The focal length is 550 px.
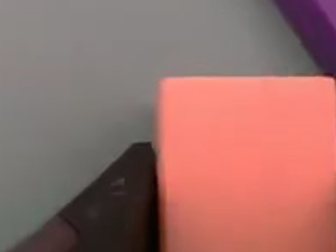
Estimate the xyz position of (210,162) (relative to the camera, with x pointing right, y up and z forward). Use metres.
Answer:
(0.007, -0.006, 0.089)

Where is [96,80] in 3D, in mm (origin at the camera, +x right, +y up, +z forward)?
(-14, 9, 109)

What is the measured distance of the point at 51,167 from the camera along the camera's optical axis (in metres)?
0.106

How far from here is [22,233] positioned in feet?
0.342

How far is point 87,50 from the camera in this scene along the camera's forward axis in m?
0.109

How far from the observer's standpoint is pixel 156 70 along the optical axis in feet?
0.368

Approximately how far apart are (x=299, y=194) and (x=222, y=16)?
0.045 meters

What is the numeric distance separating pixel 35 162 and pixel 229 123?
39 mm

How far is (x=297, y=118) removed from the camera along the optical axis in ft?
0.296

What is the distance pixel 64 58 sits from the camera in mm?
108

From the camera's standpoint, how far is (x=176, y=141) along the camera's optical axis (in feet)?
0.292

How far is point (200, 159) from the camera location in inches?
3.49

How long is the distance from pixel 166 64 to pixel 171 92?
0.024 metres
